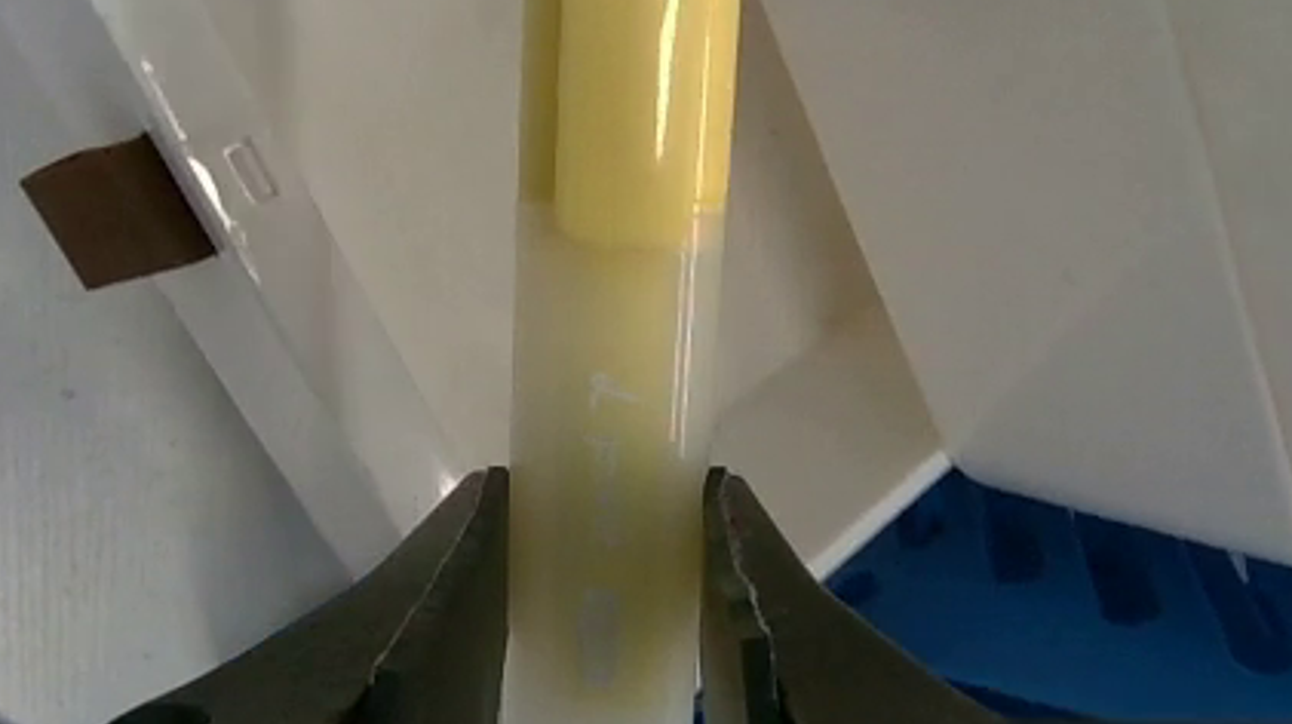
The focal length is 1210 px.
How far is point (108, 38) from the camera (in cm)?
14.7
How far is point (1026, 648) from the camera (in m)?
0.249
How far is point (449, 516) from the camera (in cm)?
12.4
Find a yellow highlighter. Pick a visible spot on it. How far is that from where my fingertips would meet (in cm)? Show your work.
Where the fingertips would meet: at (606, 496), depth ≈ 14.9 cm
Yellow highlighter: at (612, 375), depth ≈ 13.2 cm
Ahead = object depth - fingertip depth = 13.2 - 14.9 = -1.7 cm
Right of the fingertips ≈ 0.1 cm
Down from the fingertips ≈ -1.5 cm
Distance = sqrt(ahead^2 + right^2 + down^2) = sqrt((-1.7)^2 + 0.1^2 + (-1.5)^2) = 2.3 cm
